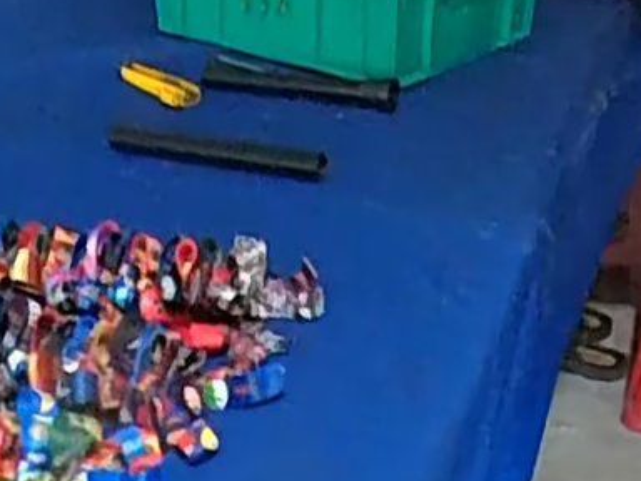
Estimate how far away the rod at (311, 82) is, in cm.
116.4
